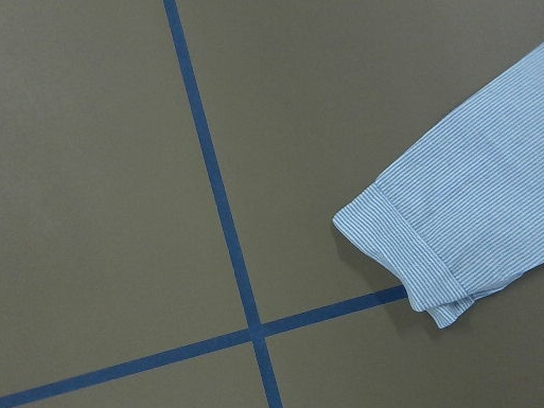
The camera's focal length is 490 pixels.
### So how far away from us is the surface at <139, 254> in this picture? Measure in centimeters. A rough figure will do.
39 centimeters

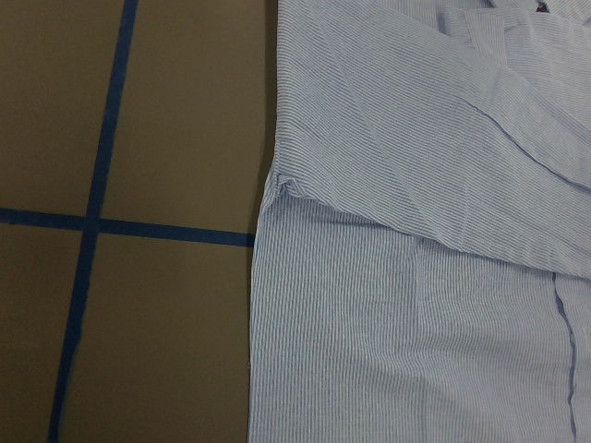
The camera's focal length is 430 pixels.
### So how far away from us is the surface at <425, 392> in this picture? Measure in centimeters. A rough figure will do.
31 centimeters

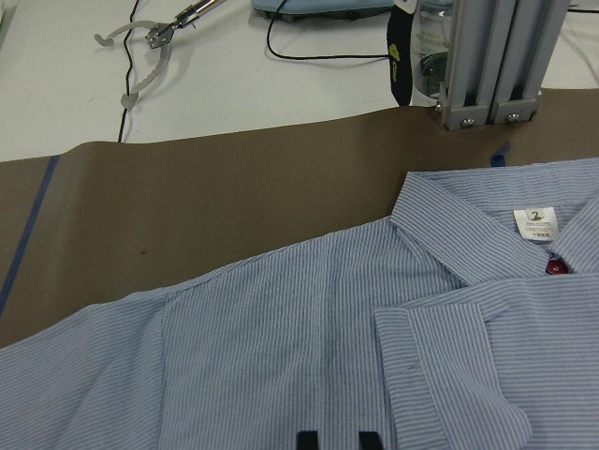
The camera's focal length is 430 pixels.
### So how far away from us is the surface at <373, 284> in this picture? Measure in centimeters. A rough figure will do.
29 centimeters

